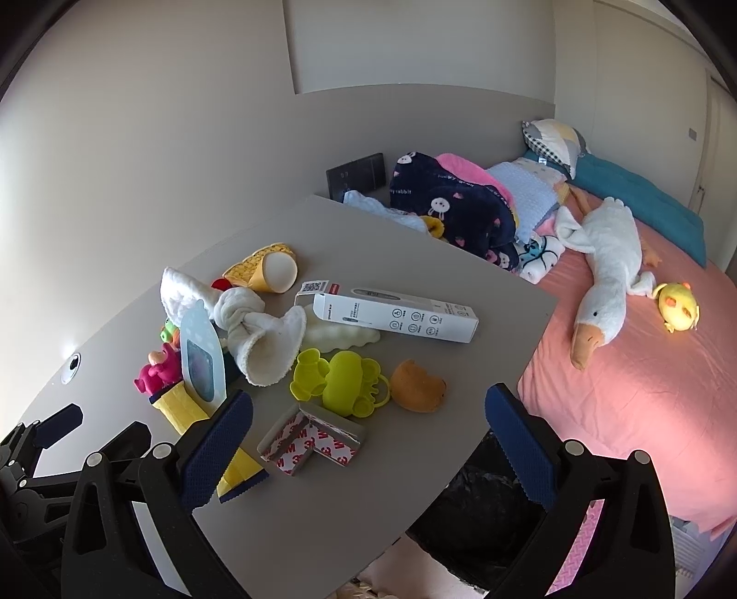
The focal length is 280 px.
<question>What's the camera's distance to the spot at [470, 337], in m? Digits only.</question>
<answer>0.252</answer>
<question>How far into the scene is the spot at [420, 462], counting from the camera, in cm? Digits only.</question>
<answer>19.2</answer>
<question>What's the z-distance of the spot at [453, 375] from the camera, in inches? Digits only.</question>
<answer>9.6</answer>
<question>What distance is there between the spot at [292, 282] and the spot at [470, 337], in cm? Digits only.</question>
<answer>21.7</answer>
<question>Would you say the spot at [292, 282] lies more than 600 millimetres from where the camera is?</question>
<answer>No.</answer>
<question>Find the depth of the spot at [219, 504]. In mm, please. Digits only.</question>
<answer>167</answer>
